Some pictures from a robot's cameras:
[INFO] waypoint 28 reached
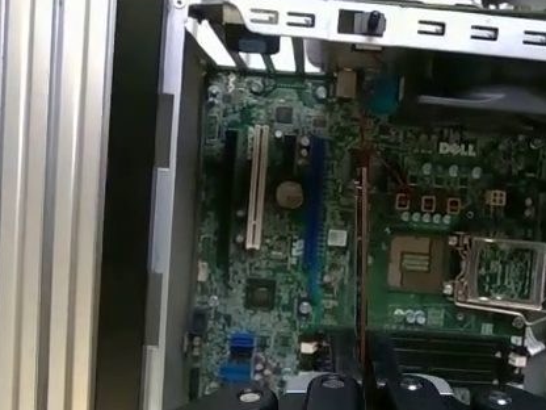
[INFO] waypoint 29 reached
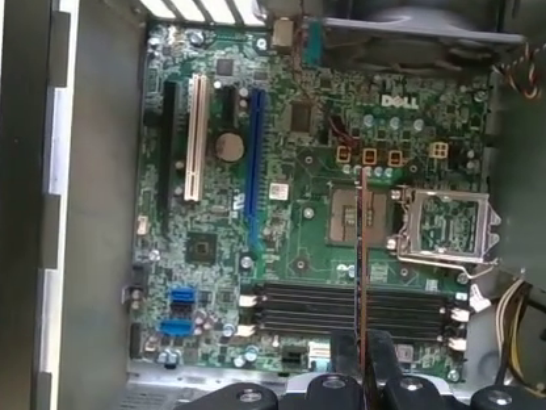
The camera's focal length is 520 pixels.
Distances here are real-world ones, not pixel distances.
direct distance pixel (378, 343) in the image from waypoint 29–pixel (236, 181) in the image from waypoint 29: 0.231 m
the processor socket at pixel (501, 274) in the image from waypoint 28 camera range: 0.363 m
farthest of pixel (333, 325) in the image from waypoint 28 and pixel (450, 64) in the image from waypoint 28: pixel (333, 325) in the image from waypoint 28
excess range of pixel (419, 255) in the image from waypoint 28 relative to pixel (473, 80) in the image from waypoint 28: 0.142 m
